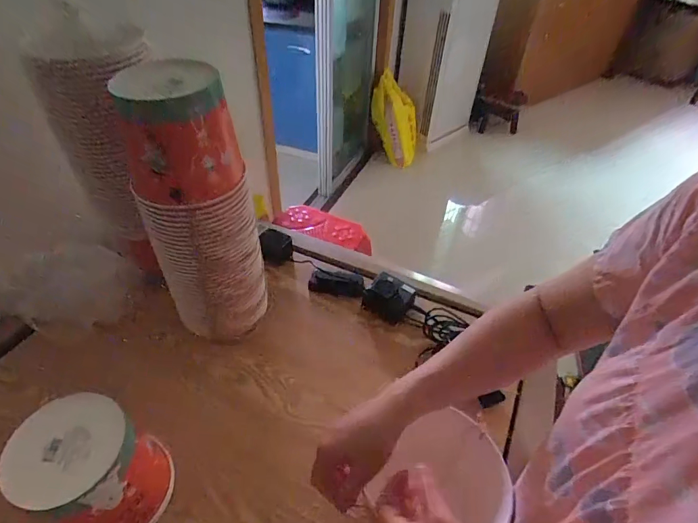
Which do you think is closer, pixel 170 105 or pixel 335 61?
pixel 170 105

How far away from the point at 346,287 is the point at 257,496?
1.289ft

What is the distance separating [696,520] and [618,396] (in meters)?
0.087

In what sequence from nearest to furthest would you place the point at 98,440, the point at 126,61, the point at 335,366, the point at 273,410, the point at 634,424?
the point at 634,424 < the point at 98,440 < the point at 126,61 < the point at 273,410 < the point at 335,366

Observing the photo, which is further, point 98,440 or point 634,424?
point 98,440

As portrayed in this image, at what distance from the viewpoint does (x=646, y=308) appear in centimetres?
31.2

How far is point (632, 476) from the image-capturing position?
0.878 ft

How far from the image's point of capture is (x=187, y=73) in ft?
1.664

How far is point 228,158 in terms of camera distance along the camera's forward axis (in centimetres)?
52.8

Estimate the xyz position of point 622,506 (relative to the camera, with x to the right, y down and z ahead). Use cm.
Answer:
(17.1, 15.5, 26.6)

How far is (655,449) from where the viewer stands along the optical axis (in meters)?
0.261

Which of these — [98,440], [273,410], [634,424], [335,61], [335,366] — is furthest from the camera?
[335,61]

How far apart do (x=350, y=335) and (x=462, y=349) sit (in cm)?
31.0

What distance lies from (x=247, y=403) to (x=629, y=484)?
49.7cm

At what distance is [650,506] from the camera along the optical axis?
0.250 meters

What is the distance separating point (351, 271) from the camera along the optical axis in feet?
2.779

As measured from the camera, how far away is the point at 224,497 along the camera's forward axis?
53.6 centimetres

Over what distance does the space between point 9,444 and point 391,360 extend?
1.728ft

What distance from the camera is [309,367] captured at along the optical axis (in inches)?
26.95

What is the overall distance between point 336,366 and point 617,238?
0.453 metres

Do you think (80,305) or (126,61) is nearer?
(126,61)

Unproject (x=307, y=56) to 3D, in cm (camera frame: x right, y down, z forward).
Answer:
(-18.3, -86.3, 175.8)

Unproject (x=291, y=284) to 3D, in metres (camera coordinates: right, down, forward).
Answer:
(-0.120, 0.047, 0.823)
